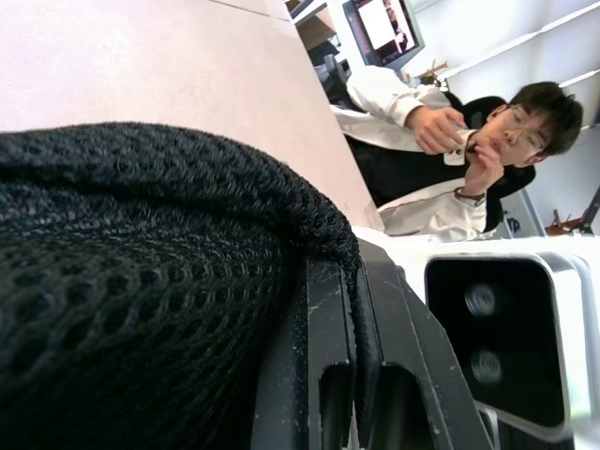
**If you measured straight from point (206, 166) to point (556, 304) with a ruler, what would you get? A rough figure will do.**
94 millimetres

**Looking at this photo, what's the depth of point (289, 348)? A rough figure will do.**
60 millimetres

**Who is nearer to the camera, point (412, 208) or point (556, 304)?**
point (556, 304)

